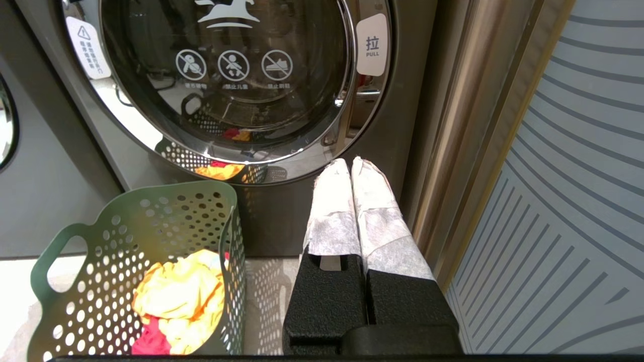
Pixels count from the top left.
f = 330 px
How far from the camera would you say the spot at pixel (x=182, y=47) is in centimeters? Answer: roughly 51.1 cm
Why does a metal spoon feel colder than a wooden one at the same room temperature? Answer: Metal conducts heat away from your hand faster than wood does.
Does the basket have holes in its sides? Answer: Yes, it does.
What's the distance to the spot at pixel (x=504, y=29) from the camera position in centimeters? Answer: roughly 44.9 cm
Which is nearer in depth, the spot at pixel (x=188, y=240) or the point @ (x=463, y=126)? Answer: the point @ (x=463, y=126)
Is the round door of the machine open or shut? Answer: Shut.
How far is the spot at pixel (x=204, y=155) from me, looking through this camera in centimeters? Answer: roughly 63.1 cm
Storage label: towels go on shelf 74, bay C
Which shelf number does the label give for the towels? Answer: Shelf 74.
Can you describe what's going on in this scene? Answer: A gripper with black bases and whitish, wrapped-looking fingertips points toward a large front-loading machine with a round, dark glass door. A green perforated basket holding yellow and red cloth sits on the left. A pale panel with grey stripes stands on the right.
